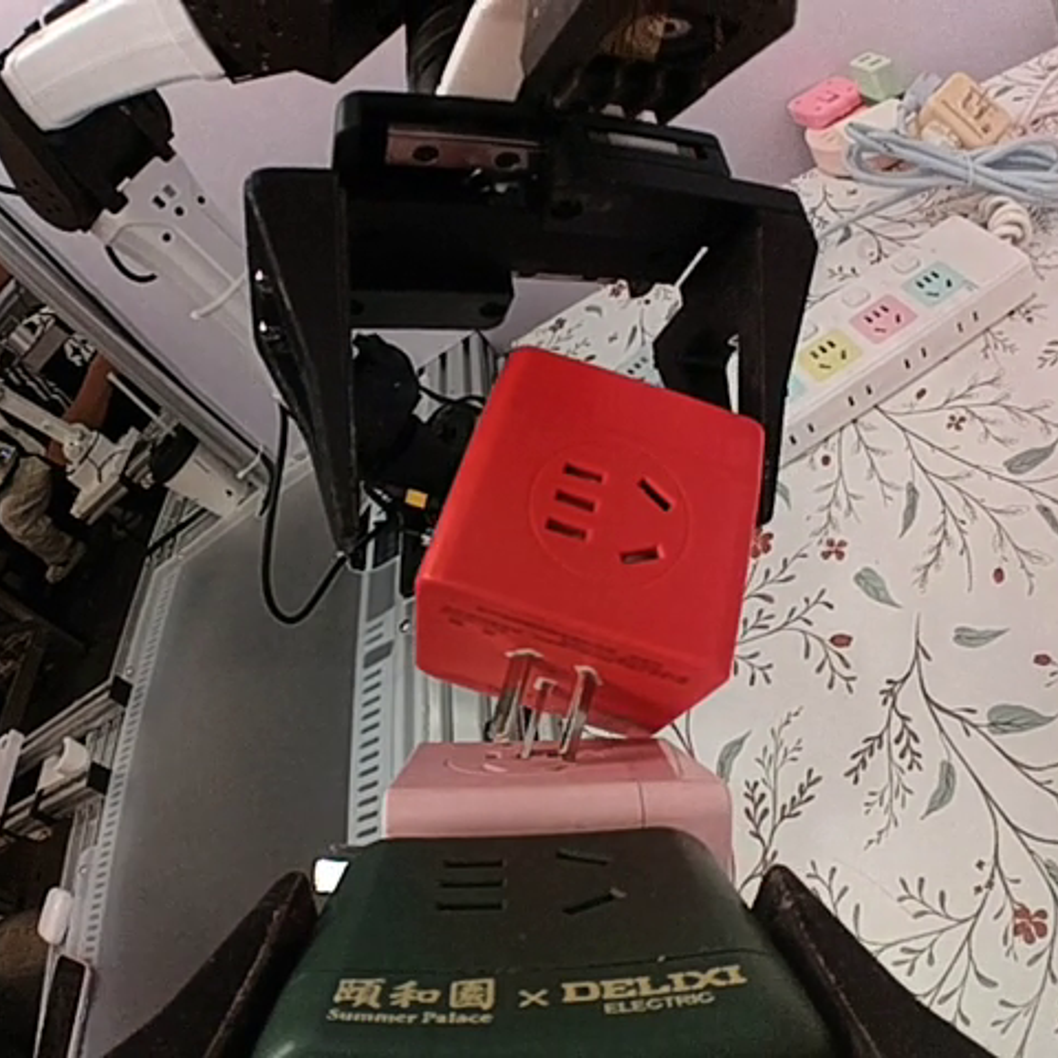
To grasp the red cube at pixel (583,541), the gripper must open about 2.3 inches.
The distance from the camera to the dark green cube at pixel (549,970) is 2.6 inches.
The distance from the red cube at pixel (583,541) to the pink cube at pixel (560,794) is 1.8 inches.
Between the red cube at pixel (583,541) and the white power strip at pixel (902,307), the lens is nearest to the red cube.
